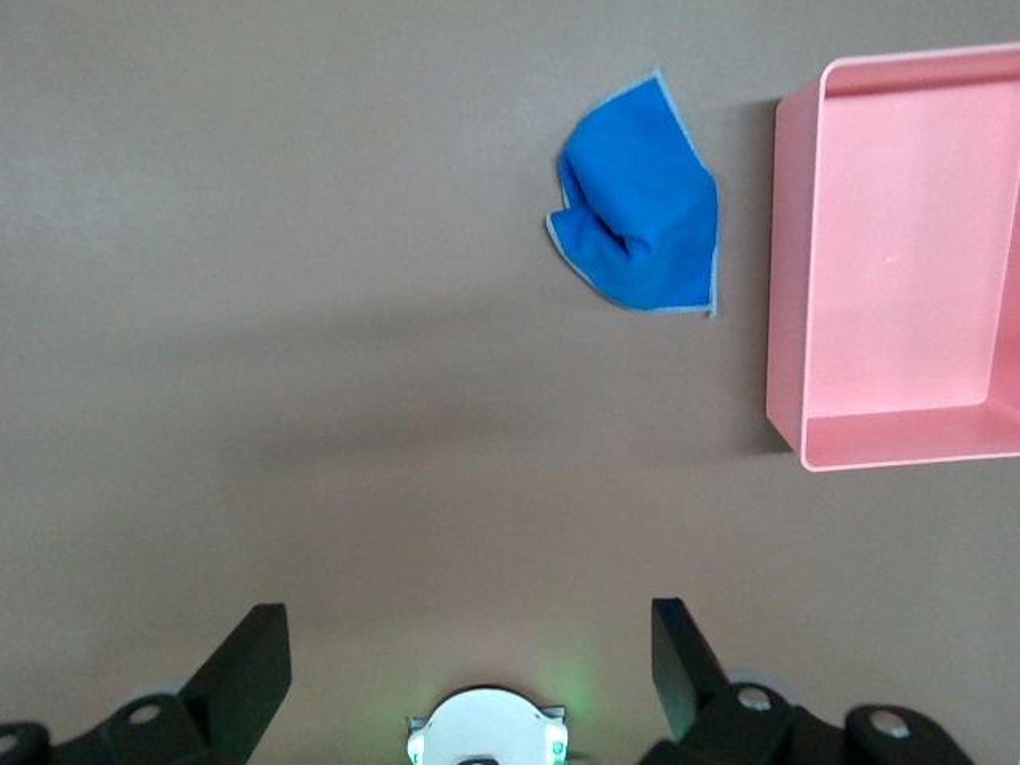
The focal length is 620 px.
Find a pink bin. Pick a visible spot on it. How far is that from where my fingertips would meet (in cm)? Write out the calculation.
Where the fingertips would meet: pixel (473, 609), depth ~ 16.4 cm
Pink bin: pixel (894, 314), depth ~ 58.6 cm
Ahead = object depth - fingertip depth = 58.6 - 16.4 = 42.2 cm
Right of the fingertips ~ 37.6 cm
Down from the fingertips ~ -12.7 cm
Straight-line distance = sqrt(ahead**2 + right**2 + down**2) = sqrt(42.2**2 + 37.6**2 + (-12.7)**2) = 57.9 cm
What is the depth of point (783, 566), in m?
0.668
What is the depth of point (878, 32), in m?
0.518
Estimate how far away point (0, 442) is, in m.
0.633
